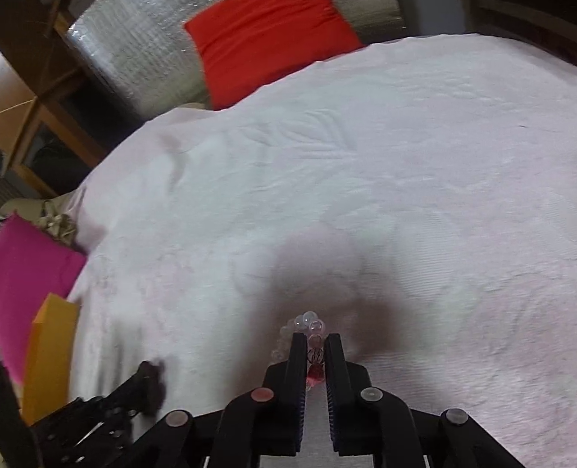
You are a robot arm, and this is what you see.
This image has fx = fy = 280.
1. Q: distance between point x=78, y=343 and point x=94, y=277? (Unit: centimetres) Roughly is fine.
11
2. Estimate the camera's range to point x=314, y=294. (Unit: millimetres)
163
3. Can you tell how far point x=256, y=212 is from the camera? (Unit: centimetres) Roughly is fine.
23
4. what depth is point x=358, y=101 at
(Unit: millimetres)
282
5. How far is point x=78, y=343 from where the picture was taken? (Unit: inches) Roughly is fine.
12
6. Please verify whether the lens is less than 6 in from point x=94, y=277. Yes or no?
no
